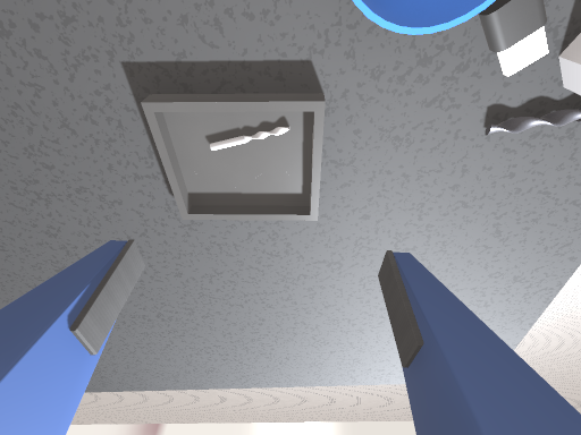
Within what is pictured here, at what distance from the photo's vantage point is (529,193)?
24.0 cm

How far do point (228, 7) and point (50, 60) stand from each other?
0.395 feet

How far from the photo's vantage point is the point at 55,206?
265 millimetres

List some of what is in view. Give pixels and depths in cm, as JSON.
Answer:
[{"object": "tray", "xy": [247, 167], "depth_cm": 22.7}, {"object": "plug", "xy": [515, 32], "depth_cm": 15.4}]

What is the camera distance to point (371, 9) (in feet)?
0.46

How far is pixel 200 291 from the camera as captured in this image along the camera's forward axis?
349 mm

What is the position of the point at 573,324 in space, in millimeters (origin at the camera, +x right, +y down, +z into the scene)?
(1942, 736, 1983)

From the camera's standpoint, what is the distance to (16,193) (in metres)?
0.26

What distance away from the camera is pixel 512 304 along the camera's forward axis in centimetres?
34.8

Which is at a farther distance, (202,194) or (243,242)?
(243,242)

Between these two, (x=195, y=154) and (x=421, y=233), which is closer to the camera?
(x=195, y=154)

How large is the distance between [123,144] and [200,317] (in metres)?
0.26

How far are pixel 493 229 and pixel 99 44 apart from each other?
13.32 inches

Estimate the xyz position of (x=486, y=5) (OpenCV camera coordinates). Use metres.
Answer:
(0.093, -0.101, 0.138)

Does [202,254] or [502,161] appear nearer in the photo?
[502,161]

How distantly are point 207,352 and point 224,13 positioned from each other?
45.9 centimetres

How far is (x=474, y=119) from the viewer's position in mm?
200

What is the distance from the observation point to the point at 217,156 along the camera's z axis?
0.22 meters
